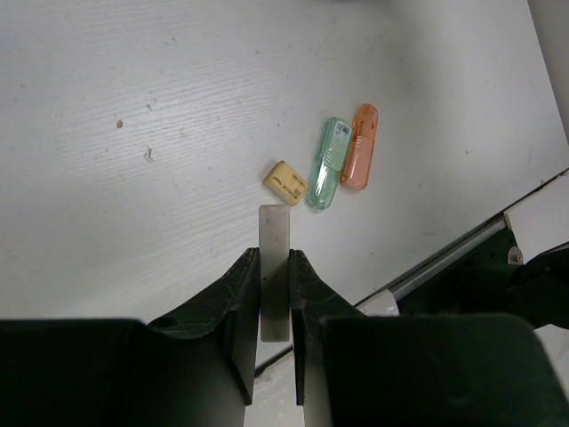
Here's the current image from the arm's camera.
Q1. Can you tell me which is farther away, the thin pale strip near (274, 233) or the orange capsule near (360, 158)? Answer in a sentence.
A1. Of the thin pale strip near (274, 233) and the orange capsule near (360, 158), the one with the larger depth is the orange capsule.

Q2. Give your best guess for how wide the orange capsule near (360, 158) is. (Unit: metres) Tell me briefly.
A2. The orange capsule near (360, 158) is approximately 0.024 m in width.

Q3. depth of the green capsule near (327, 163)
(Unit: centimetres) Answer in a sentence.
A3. The distance between the lens and the green capsule near (327, 163) is 30.4 cm.

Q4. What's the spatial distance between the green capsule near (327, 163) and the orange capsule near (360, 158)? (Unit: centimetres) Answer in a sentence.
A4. A straight line from the green capsule near (327, 163) to the orange capsule near (360, 158) would be 3.5 cm long.

